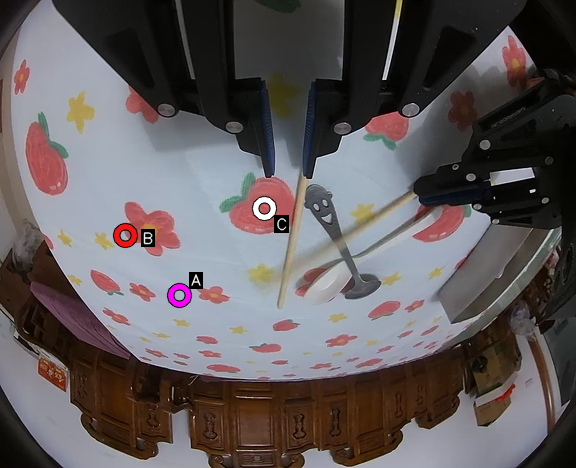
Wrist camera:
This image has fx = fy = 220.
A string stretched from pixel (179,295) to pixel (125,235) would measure 9 cm.
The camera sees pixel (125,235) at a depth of 16 cm.
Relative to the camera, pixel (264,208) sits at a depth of 16 cm.
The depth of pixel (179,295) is 22 cm.
